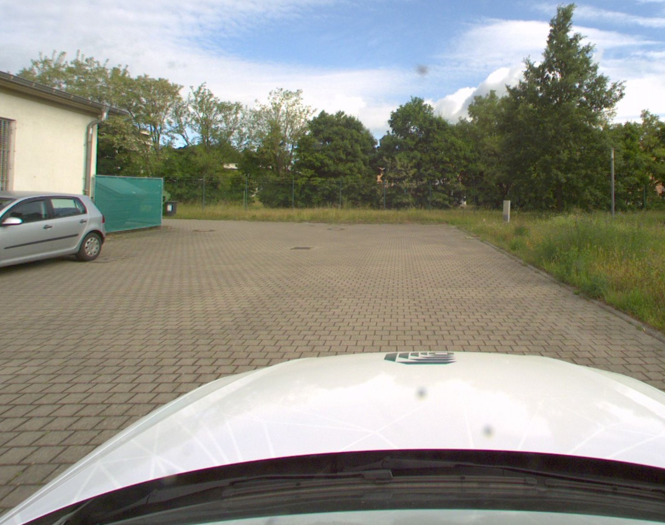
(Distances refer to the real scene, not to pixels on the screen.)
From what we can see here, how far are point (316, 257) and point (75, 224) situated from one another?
16.8ft

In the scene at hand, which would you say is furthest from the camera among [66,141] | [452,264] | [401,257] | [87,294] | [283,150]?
[283,150]

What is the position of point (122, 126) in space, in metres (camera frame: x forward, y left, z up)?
(41.39, 18.50, 12.34)

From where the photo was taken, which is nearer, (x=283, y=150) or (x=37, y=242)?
(x=37, y=242)

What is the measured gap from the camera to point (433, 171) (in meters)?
38.1

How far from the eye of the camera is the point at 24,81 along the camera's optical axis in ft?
37.2

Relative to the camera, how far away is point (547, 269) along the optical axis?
305 inches

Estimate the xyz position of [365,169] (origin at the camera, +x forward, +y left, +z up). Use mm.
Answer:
(40642, -3310, 8846)

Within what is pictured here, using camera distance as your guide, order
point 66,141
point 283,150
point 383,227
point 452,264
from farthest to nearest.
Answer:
point 283,150
point 383,227
point 66,141
point 452,264

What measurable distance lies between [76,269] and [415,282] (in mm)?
6877

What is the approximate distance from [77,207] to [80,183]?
4.45m

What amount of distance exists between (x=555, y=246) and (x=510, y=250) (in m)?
1.85

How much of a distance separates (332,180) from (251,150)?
8.08 meters

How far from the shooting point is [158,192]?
17912mm

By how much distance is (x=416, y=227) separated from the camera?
20.4 m

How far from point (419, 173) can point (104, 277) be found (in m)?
33.7

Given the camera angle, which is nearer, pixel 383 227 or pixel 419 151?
pixel 383 227

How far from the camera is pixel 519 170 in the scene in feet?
79.5

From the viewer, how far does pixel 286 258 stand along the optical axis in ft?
36.6

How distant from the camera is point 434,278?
7.93m

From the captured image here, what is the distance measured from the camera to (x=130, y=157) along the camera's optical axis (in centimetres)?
4090

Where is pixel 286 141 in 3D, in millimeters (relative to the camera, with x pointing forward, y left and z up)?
(41871, 4310, 11592)

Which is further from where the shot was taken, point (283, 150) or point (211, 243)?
point (283, 150)
